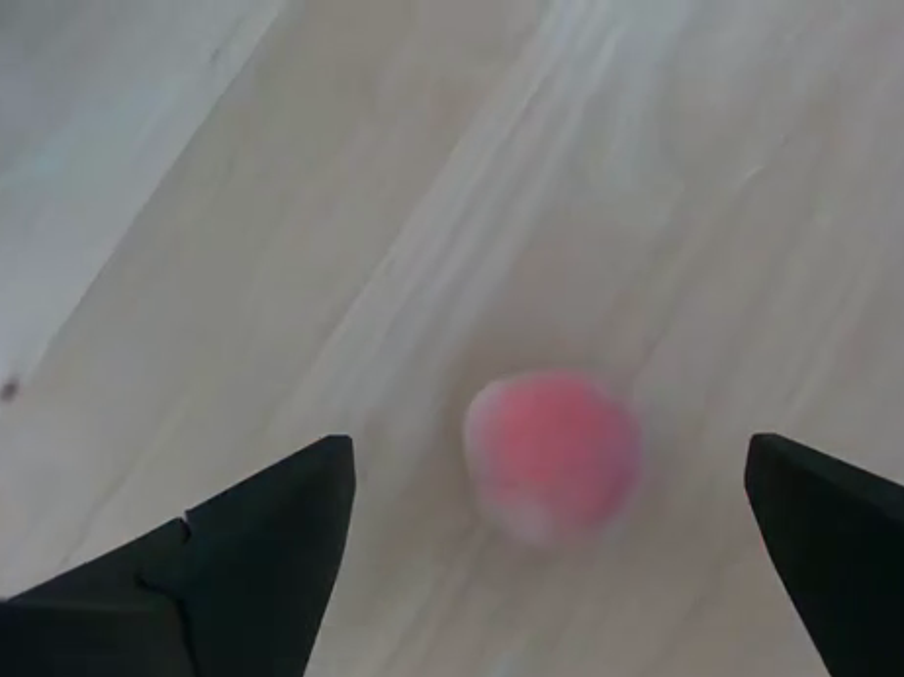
> For alignment with the small red ball at pixel (552, 433), how should the TCP move sideways and vertically in the tool frame? In millimetres, please. Tell me briefly.
Just 1 mm to the left and 7 mm up.
